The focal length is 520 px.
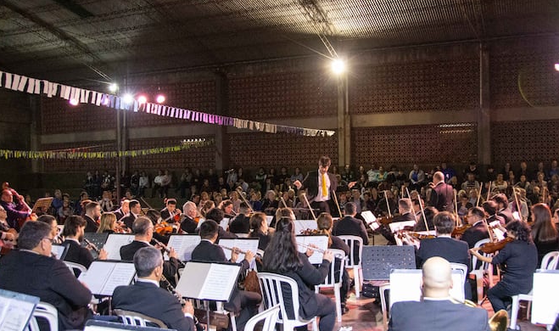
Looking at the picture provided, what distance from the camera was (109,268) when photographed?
4.55 m

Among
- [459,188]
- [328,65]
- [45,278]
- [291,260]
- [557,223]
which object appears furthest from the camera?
[328,65]

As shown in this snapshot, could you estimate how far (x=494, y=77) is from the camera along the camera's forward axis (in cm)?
1588

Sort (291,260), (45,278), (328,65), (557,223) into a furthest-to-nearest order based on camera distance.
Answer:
(328,65) > (557,223) > (291,260) > (45,278)

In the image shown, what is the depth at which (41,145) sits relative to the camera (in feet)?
76.3

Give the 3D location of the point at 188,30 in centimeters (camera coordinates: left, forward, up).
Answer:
(290, 1688, 433)

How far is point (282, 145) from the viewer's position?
18948 millimetres

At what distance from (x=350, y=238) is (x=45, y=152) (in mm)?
18250

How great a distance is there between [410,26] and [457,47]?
1.94 meters

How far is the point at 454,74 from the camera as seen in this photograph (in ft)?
53.5

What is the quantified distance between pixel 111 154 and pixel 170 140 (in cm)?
280

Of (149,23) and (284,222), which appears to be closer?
(284,222)

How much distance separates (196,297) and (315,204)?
291 inches

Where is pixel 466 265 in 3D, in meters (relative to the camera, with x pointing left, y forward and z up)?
(-1.88, 5.20, -1.00)

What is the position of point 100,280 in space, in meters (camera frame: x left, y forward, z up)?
(1.53, 4.50, -0.98)

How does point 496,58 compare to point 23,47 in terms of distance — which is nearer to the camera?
point 496,58

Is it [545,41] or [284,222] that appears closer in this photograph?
[284,222]

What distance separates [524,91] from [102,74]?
15153mm

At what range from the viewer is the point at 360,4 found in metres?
14.2

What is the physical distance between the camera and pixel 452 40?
627 inches

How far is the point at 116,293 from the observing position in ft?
11.8

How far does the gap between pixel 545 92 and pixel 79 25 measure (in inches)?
581

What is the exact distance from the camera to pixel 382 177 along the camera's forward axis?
1599 cm
